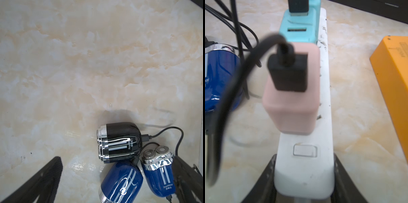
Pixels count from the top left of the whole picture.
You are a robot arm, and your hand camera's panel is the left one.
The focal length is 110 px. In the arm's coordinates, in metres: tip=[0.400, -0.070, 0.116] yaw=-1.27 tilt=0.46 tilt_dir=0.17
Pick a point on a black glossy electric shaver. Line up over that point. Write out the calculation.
Black glossy electric shaver: at (120, 142)
Where the gripper would land: (114, 134)
Error right in the picture ≈ 0.009 m
Error up in the picture ≈ -0.010 m
Picture right, in the arm's axes = (cos(yaw), sin(yaw)) = (cos(-1.27), sin(-1.27)) = (0.296, -0.955)
Picture up, in the arm's axes = (-sin(yaw), cos(yaw)) = (0.955, 0.296)
Move = error right × picture right + error up × picture up = 0.009 × (0.296, -0.955) + (-0.010) × (0.955, 0.296) = (-0.007, -0.012) m
New position = tip + move = (0.400, -0.070) + (-0.007, -0.012) = (0.393, -0.082) m
Distance to move = √((-0.007)² + (-0.012)²) = 0.014 m
Lined up before moving (within 0.02 m)? 0.014 < 0.02, so yes
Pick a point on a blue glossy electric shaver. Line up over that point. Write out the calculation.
Blue glossy electric shaver: at (159, 168)
Where the gripper would land: (114, 134)
Error right in the picture ≈ 0.068 m
Error up in the picture ≈ -0.048 m
Picture right, in the arm's axes = (cos(yaw), sin(yaw)) = (cos(-1.27), sin(-1.27)) = (0.296, -0.955)
Picture up, in the arm's axes = (-sin(yaw), cos(yaw)) = (0.955, 0.296)
Move = error right × picture right + error up × picture up = 0.068 × (0.296, -0.955) + (-0.048) × (0.955, 0.296) = (-0.026, -0.079) m
New position = tip + move = (0.400, -0.070) + (-0.026, -0.079) = (0.374, -0.149) m
Distance to move = √((-0.026)² + (-0.079)²) = 0.083 m
Lined up before moving (within 0.02 m)? 0.083 ≥ 0.02, so no
